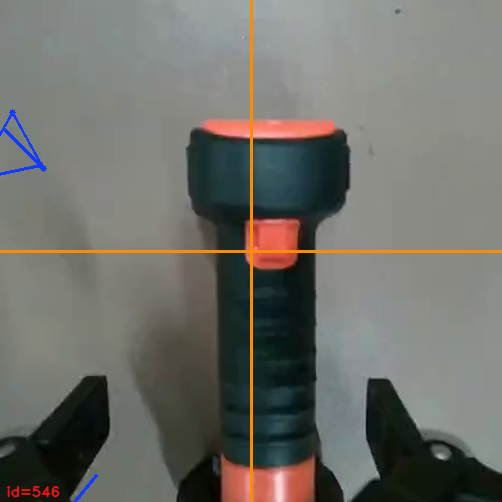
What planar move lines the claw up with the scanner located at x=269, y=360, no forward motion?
That's 1.0cm right and 1.8cm up.

